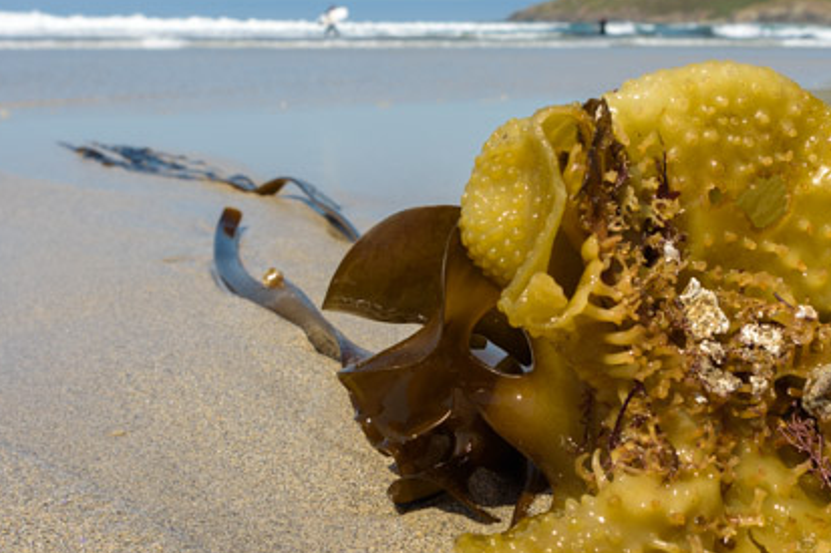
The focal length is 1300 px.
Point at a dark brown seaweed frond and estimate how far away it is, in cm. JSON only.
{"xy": [433, 385], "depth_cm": 54.2}
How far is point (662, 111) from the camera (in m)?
0.485
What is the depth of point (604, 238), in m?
0.471
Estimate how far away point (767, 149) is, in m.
0.486
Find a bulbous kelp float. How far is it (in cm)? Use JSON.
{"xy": [660, 371], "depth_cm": 46.1}
